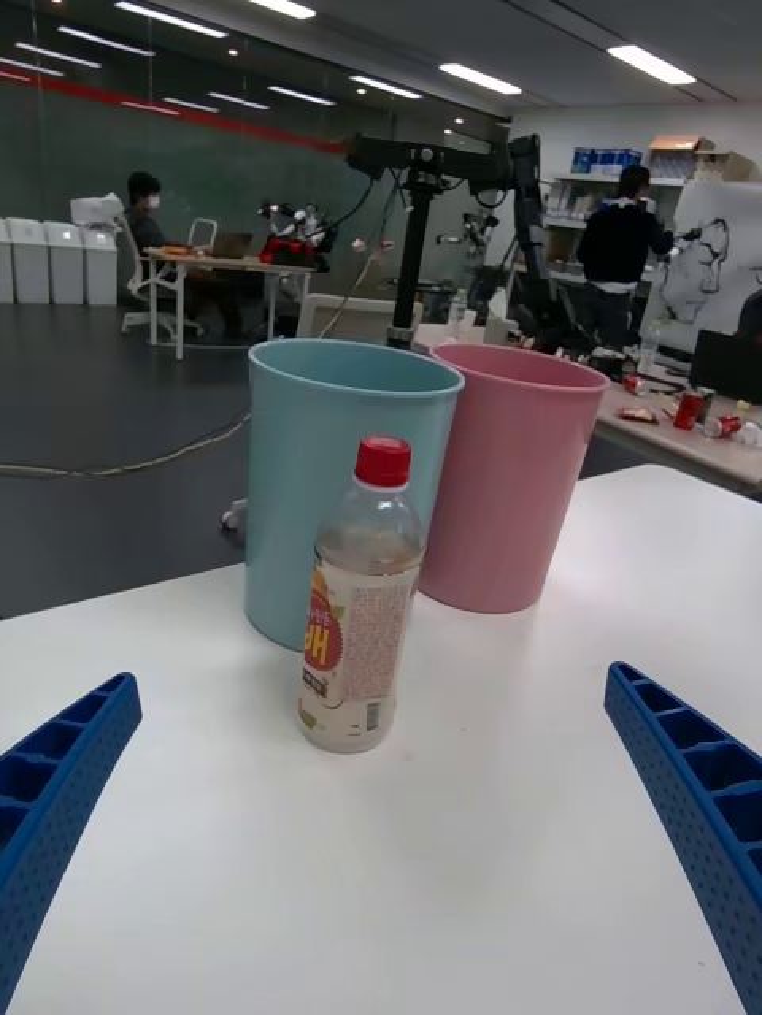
How distant is the pink bin at pixel (516, 446) from the light blue bin at pixel (308, 414)?
Approximately 7 inches.

Need depth of the pink bin at pixel (516, 446) from the camera.
The pink bin at pixel (516, 446) sits about 20 inches away.

Quick one: is the bottle at pixel (369, 562) under 3 inches wide? Write 1 for yes and 0 for no.
1

What's the camera depth reading for the bottle at pixel (369, 562)?
14 inches from the camera.

